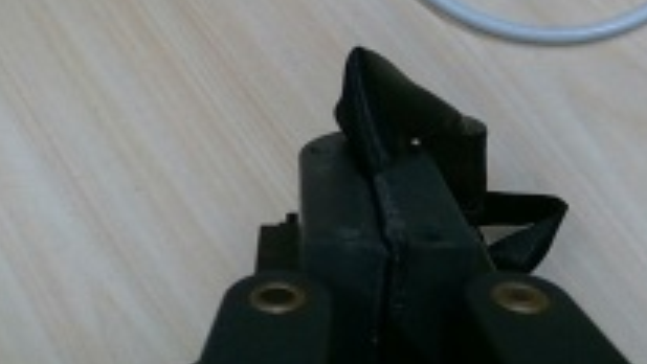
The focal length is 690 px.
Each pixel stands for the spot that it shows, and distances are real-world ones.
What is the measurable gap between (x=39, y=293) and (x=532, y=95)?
188mm

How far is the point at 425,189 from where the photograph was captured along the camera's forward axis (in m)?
0.093

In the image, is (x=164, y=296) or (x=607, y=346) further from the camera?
(x=164, y=296)

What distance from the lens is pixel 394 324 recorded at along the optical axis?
0.269 feet

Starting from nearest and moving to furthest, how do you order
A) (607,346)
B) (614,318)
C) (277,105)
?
(607,346), (614,318), (277,105)

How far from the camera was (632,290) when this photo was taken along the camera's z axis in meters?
0.230

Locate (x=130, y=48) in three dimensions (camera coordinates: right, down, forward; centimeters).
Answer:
(-7.4, -5.1, 25.6)

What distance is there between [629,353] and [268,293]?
0.614ft

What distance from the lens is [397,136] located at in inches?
4.42

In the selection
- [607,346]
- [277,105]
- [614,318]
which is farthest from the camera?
[277,105]

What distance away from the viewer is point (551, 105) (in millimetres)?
244

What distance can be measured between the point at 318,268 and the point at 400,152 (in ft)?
0.110

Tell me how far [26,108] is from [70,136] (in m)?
0.022

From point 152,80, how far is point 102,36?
0.028 m

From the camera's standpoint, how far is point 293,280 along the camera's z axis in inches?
3.05

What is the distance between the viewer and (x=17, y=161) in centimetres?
24.9

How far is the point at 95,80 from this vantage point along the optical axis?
254 millimetres

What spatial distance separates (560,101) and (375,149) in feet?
0.533

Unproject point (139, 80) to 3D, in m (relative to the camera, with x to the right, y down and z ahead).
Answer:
(-0.070, -0.039, 0.253)

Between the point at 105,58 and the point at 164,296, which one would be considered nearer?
the point at 164,296

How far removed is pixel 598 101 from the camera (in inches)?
9.59

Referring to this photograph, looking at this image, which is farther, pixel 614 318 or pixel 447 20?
pixel 447 20

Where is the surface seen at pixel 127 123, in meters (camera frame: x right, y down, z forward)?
(-0.073, -0.022, 0.250)
